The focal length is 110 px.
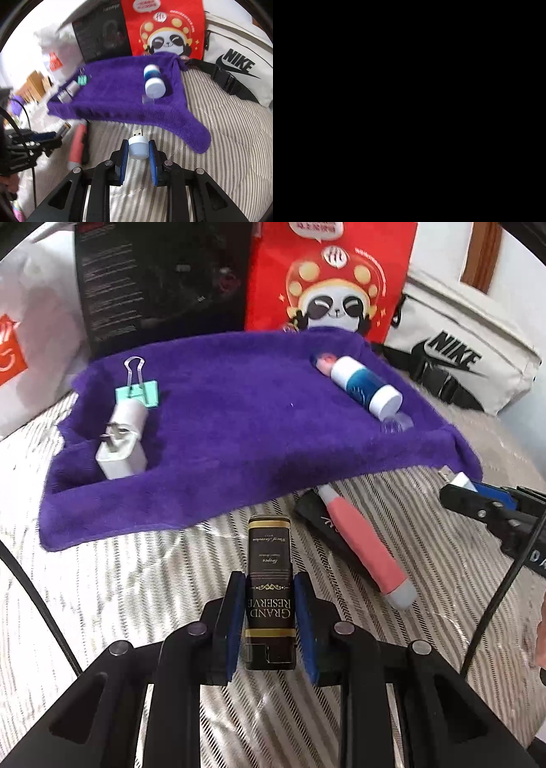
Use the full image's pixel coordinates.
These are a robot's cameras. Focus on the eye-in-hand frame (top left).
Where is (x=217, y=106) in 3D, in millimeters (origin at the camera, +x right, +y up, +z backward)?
(154, 19, -163)

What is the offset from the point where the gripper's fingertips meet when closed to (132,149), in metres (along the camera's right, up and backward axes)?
(-0.007, 0.003, 0.025)

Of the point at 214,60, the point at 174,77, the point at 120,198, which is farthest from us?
the point at 214,60

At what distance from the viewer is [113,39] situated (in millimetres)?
273

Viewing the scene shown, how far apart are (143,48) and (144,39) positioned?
0.03m

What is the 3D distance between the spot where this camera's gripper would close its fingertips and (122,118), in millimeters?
52

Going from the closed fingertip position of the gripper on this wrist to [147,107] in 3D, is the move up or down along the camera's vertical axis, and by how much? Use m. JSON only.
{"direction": "up", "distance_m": 0.047}

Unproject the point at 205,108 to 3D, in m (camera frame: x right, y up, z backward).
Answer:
(0.121, 0.014, -0.163)

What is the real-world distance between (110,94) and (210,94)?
8.59 inches

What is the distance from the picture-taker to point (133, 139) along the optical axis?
109mm

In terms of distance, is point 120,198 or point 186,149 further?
point 186,149

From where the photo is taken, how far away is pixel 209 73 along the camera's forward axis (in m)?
0.23

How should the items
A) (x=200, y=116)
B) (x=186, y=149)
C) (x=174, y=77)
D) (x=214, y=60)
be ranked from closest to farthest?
1. (x=186, y=149)
2. (x=200, y=116)
3. (x=174, y=77)
4. (x=214, y=60)

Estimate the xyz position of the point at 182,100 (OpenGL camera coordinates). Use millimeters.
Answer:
(59, 22, -133)

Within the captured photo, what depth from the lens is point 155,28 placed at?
215mm

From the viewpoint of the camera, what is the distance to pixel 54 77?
1.124 feet

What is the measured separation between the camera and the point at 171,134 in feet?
0.47

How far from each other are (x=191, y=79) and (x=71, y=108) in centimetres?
28.1

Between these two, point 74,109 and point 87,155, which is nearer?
point 87,155

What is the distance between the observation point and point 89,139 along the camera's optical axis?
0.526ft

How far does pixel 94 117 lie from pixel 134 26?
274mm

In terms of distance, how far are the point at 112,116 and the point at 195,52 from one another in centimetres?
29.7

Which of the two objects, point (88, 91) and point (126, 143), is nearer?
point (126, 143)

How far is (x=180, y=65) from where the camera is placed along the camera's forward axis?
0.789 feet

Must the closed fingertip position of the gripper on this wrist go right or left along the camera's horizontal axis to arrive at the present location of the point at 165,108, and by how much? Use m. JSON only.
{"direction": "right", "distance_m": 0.033}

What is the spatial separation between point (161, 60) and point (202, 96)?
0.15 metres

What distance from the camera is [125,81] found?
0.24m
